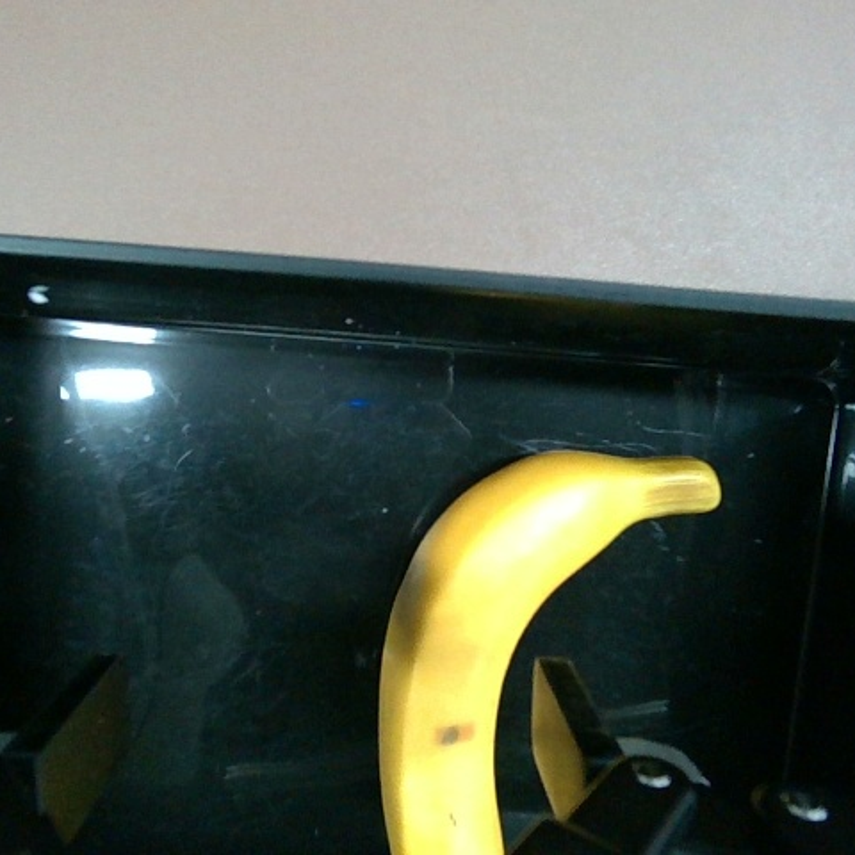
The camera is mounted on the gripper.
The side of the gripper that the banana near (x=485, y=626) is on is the right.
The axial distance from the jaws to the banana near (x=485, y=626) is 35 millimetres.
